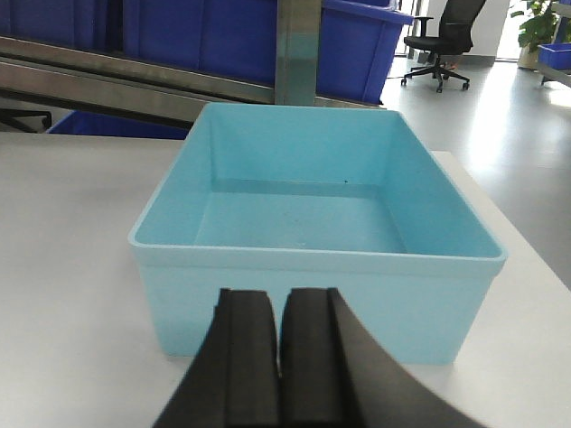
How far is the surface at 109,108 from where the picture was taken (inches)? No need to be exact. Tell me briefly.
Answer: Depth: 28 inches.
Tell me the distance from the viewpoint to the blue box at 401,302. (in inches) No need to be exact. Tell me briefly.
Answer: Somewhere near 12 inches.
Say the depth of the surface at 279,254. (in inches) No need to be exact. Tell me briefly.
Answer: I'd estimate 11 inches.
Camera distance of the surface at 416,365 (inches)? No need to be exact. Tell me briefly.
Answer: Around 13 inches.
